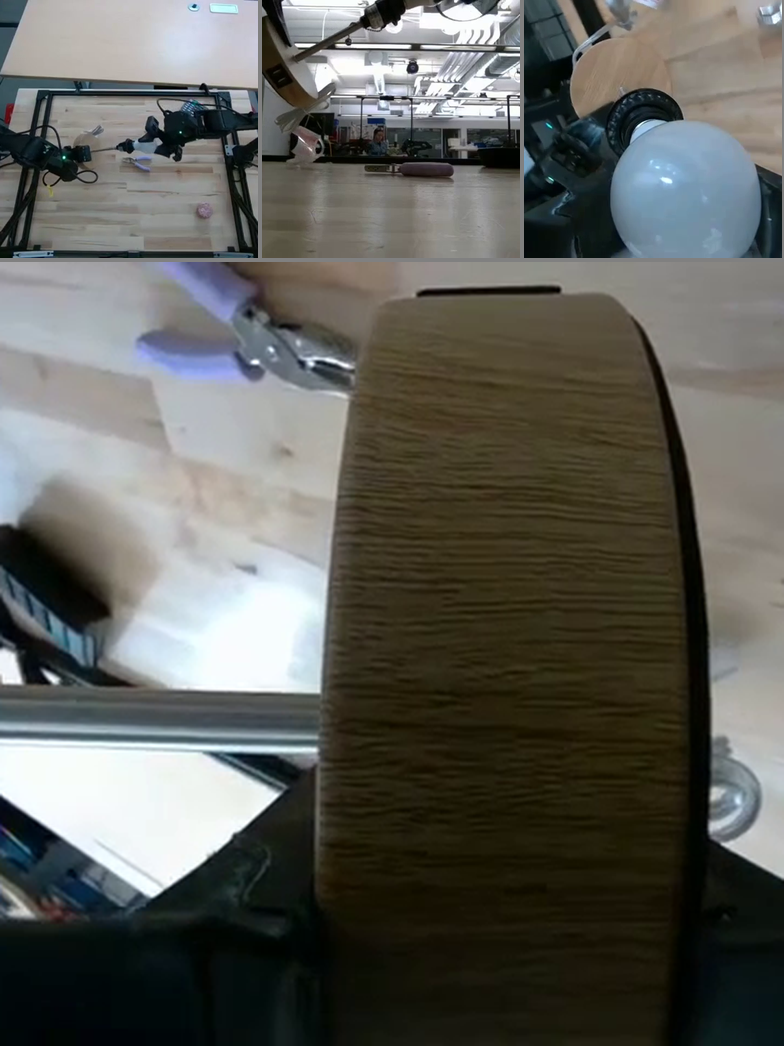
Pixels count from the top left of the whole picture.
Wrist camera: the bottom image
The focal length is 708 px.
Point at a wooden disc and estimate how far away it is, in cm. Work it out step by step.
Location: (510, 635)
Edge pixels: (326, 668), (707, 668)
Apparent span = 707 - 326 = 381 px
Physical span ~ 3.9 cm
Depth = focal length * physical span / apparent span = 708 * 3.9 / 381 = 7.2 cm
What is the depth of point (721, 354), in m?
0.227
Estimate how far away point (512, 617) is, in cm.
7.2
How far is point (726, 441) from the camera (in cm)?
24.3
